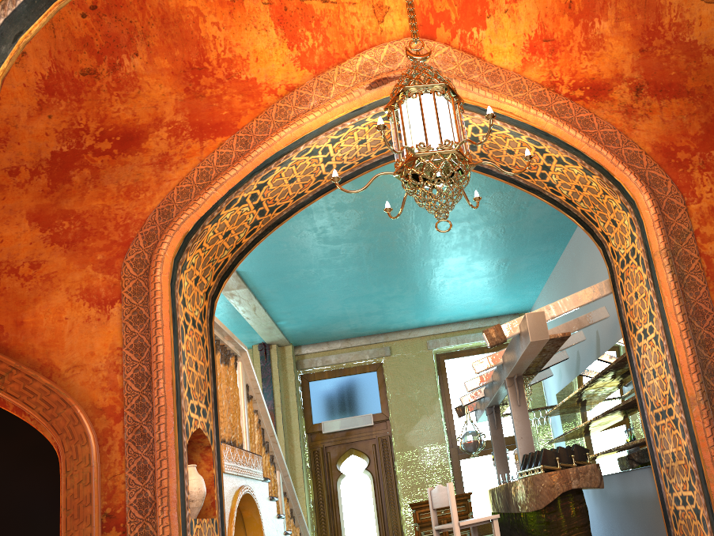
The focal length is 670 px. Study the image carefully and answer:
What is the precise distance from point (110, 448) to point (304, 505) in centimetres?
745

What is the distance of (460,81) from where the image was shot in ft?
17.8

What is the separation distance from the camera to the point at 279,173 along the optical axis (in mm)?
5777

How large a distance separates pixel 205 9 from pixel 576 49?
2.88 m

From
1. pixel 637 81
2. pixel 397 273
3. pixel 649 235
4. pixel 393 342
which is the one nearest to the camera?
pixel 649 235

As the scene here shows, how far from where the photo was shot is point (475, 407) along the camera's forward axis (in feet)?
34.5

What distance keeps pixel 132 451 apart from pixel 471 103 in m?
3.54

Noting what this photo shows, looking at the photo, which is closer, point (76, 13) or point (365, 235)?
point (76, 13)

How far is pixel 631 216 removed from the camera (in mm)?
5260

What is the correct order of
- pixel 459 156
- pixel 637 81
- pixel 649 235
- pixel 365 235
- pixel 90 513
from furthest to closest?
pixel 365 235, pixel 637 81, pixel 649 235, pixel 90 513, pixel 459 156

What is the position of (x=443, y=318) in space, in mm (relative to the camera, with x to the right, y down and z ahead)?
(1599, 922, 12371)

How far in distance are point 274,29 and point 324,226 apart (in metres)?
2.89

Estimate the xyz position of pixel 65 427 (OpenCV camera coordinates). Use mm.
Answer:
(-1833, 1046, 4807)

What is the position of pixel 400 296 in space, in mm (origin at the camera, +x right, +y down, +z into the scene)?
(699, 461, 10859)

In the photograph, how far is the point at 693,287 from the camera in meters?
4.76

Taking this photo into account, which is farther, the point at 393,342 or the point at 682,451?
the point at 393,342

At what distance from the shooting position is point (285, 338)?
1215 cm

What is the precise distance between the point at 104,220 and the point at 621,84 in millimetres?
4103

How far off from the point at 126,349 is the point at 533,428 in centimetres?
888

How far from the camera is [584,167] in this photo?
545 cm

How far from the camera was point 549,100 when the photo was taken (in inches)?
213

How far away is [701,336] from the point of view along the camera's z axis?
4623mm

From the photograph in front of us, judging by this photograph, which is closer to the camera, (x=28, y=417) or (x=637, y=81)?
(x=28, y=417)
